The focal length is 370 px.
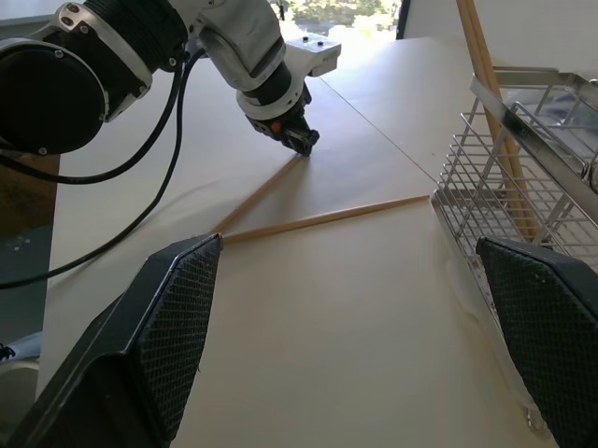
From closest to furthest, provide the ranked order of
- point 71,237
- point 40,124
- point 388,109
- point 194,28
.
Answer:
point 40,124 → point 194,28 → point 71,237 → point 388,109

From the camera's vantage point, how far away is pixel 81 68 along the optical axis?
0.198m

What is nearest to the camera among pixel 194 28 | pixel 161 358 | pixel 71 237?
pixel 161 358

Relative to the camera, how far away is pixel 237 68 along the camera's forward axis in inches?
11.91

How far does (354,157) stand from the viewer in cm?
45.2

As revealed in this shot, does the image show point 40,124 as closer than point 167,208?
Yes

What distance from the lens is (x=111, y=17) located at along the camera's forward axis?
0.214m

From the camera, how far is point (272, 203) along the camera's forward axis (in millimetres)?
379

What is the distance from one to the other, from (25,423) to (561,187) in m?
0.224

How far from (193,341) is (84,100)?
0.183 meters

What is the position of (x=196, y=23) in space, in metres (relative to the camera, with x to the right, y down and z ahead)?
(-0.069, -0.141, 0.258)

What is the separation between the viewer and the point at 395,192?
0.403 meters

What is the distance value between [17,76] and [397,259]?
29.2cm

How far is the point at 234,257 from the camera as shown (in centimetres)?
32.5

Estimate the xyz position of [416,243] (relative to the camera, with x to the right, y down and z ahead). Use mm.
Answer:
(113, 18, 343)

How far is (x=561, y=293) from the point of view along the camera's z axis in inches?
2.65

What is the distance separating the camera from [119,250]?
1.077ft

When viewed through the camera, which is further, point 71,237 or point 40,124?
point 71,237

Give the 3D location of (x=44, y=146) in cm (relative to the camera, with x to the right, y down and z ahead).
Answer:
(-13.8, -4.3, 20.2)

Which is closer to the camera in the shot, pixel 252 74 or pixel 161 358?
pixel 161 358

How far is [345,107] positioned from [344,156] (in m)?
0.135

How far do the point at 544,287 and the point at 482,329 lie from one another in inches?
9.09

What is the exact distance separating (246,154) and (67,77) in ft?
0.849
